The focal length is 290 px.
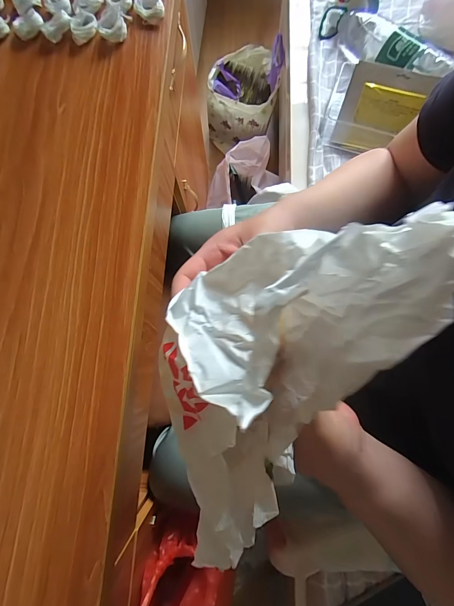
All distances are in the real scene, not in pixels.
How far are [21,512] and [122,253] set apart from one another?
0.210m

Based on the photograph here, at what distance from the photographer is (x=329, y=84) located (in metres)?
0.673

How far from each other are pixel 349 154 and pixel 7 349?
71.0 cm

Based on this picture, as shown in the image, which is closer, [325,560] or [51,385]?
[51,385]

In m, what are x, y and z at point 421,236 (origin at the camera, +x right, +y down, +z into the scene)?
(0.076, -0.026, 0.116)

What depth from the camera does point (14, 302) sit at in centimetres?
24.9

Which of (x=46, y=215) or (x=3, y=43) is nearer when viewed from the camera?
(x=46, y=215)

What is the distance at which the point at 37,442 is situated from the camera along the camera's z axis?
0.748 ft

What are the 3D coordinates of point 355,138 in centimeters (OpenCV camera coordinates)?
(27.8, -35.8, 63.4)

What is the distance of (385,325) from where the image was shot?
12.5cm

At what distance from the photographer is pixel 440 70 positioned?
63.1 centimetres

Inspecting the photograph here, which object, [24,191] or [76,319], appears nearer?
[76,319]

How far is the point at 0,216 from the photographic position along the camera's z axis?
0.266 meters

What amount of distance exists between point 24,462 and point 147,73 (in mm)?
364

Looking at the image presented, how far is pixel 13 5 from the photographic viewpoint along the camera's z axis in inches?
12.04

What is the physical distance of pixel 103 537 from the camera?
21.6cm

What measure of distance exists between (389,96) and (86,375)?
0.761 m

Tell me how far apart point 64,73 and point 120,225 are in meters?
0.181

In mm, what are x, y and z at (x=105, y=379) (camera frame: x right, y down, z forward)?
(-97, 60, 236)

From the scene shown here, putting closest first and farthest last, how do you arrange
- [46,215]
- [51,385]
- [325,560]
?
[51,385] < [46,215] < [325,560]

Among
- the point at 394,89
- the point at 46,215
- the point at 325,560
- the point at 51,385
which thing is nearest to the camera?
the point at 51,385

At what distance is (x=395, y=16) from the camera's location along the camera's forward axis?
70.1cm

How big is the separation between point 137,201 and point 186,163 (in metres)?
0.641
